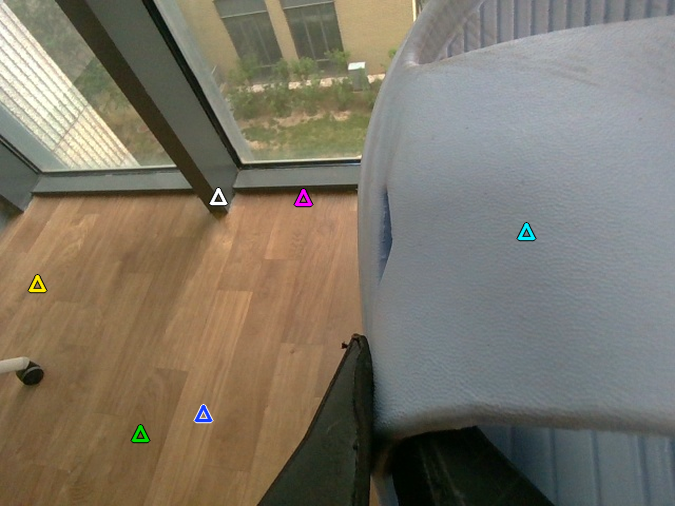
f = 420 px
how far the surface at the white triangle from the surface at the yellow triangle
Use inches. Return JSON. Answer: {"value_in": 24.1}
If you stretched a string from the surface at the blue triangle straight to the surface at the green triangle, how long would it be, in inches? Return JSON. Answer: {"value_in": 5.7}
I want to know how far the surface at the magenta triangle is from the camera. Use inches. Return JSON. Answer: {"value_in": 46.9}
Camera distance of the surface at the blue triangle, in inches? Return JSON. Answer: {"value_in": 35.2}
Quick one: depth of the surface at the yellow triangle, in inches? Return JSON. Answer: {"value_in": 48.4}
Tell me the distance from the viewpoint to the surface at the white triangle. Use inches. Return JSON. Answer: {"value_in": 45.8}
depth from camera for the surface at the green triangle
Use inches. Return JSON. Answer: {"value_in": 35.4}
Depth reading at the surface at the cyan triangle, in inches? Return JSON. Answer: {"value_in": 2.7}
